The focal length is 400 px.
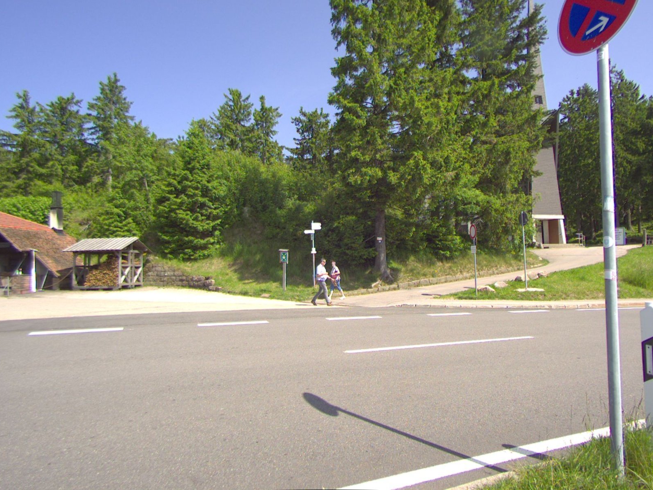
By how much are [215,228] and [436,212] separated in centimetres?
1402

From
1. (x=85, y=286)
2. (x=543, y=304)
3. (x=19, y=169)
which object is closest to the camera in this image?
(x=543, y=304)

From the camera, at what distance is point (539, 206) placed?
40.5m

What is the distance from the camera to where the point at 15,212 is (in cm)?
3551

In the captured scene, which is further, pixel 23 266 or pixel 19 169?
pixel 19 169

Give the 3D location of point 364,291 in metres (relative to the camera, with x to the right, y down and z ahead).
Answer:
(1.82, 2.13, 19.17)

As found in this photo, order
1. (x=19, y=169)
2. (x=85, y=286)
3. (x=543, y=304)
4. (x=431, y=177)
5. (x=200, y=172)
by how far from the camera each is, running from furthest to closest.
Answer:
(x=19, y=169), (x=200, y=172), (x=85, y=286), (x=431, y=177), (x=543, y=304)

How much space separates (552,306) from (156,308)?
12.5 meters

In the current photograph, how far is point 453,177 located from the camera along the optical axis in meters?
18.1

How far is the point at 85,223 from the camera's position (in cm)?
3375

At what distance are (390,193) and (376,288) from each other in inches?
180

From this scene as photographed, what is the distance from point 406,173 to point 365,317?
30.2 feet

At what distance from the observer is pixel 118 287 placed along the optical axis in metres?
22.4

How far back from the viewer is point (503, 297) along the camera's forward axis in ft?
50.2

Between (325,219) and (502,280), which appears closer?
(502,280)

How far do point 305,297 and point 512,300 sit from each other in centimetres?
847

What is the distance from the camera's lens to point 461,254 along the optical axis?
2346 cm

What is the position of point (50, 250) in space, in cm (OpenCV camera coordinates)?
(-1663, 30, 2439)

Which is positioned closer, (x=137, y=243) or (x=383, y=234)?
(x=383, y=234)

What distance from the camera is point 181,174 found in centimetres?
2515

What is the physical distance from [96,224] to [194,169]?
8109 mm

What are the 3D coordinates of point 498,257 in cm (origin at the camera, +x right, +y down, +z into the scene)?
(1065, 72, 2484)

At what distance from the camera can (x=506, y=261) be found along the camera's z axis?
24.7 m
